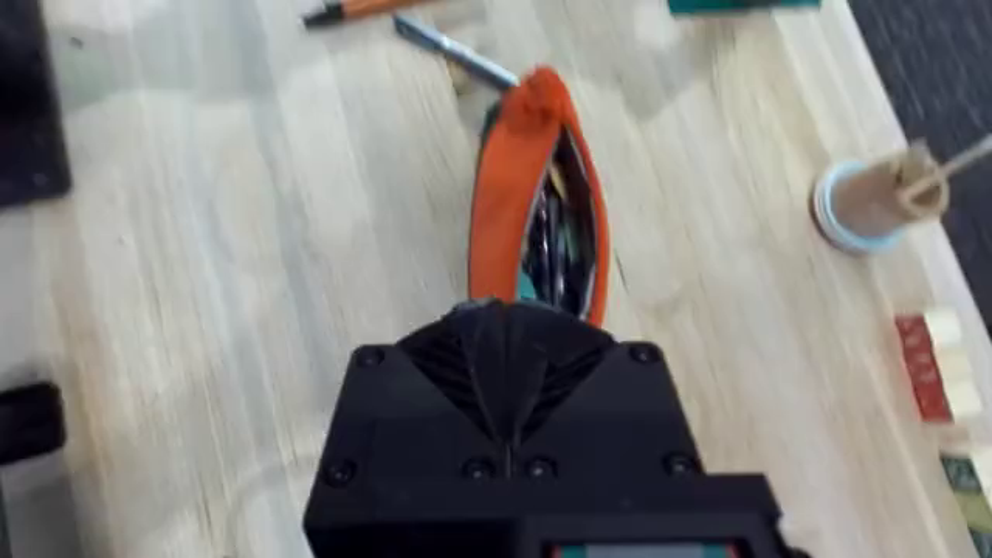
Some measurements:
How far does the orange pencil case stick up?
about 9.7 centimeters
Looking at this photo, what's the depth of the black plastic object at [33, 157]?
about 39.3 centimeters
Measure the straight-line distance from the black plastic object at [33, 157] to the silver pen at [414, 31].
about 28.9 centimeters
